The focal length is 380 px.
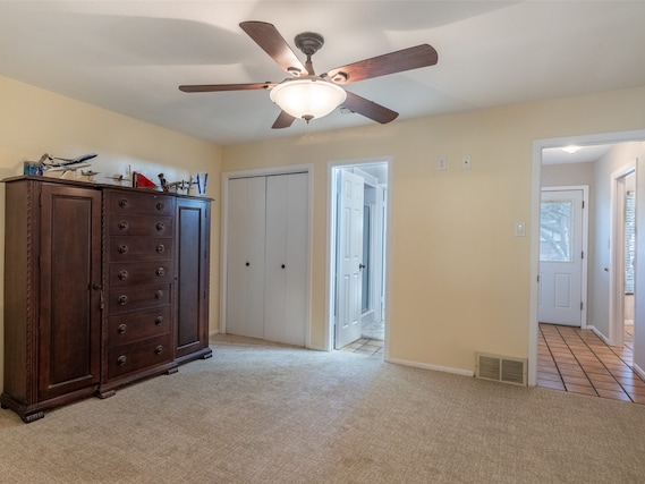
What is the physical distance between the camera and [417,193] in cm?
360

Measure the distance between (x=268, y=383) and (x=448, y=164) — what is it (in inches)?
98.0

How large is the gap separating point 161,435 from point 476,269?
109 inches

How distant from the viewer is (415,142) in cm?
361

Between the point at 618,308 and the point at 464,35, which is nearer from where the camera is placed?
the point at 464,35

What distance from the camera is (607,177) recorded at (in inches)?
191

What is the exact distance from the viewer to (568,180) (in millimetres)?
5598

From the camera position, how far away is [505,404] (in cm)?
285

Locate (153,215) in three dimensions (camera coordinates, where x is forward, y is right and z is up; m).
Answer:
(3.15, -1.44, 0.22)

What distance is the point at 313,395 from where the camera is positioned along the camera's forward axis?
9.56 ft

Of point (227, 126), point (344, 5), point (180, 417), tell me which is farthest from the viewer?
point (227, 126)

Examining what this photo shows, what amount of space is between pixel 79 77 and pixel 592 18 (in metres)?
3.23

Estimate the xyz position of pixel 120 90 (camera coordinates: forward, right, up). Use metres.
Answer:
(2.92, -1.59, 1.20)

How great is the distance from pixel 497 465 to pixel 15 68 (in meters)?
3.93

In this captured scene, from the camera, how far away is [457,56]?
2.38 m

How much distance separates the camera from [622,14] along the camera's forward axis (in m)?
1.96

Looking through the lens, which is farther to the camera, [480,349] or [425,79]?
[480,349]

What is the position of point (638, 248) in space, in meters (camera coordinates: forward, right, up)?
(3.73, 3.02, -0.06)

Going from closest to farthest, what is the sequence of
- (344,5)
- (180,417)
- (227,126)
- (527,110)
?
(344,5) < (180,417) < (527,110) < (227,126)

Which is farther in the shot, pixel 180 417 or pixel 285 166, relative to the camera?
pixel 285 166

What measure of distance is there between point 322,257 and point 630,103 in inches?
112

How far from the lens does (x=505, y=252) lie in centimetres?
328

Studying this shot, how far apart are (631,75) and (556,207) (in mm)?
3372
